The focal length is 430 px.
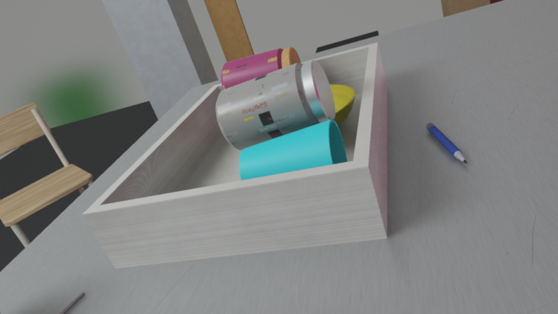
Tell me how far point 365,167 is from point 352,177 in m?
0.015

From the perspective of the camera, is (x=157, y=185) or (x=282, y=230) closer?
(x=282, y=230)

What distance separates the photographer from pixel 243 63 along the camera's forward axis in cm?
67.1

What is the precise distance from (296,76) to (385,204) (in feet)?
0.560

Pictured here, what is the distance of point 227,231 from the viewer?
415 mm

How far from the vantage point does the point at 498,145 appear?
452 millimetres

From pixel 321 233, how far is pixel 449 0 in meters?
1.933

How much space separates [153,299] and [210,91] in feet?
1.409

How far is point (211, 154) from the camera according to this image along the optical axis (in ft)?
2.245

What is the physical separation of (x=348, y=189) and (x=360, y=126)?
0.276ft

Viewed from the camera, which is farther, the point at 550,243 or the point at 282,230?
the point at 282,230

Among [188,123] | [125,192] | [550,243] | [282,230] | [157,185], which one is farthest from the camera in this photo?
[188,123]

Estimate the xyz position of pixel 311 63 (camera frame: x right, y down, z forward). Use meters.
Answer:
(0.036, -0.105, 0.481)

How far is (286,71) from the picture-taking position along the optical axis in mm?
485

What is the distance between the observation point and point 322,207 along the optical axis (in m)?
0.377

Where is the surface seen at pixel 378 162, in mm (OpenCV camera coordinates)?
(96, 6, 415)

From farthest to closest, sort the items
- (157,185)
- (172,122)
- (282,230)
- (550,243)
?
(172,122)
(157,185)
(282,230)
(550,243)

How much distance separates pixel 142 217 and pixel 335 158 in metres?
0.219

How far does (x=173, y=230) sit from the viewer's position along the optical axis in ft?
1.410

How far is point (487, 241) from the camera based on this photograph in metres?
0.337

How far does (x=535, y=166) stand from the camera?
0.401m

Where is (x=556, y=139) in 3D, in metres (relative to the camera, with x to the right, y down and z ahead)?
(0.278, -0.017, 0.428)

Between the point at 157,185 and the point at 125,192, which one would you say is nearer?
the point at 125,192
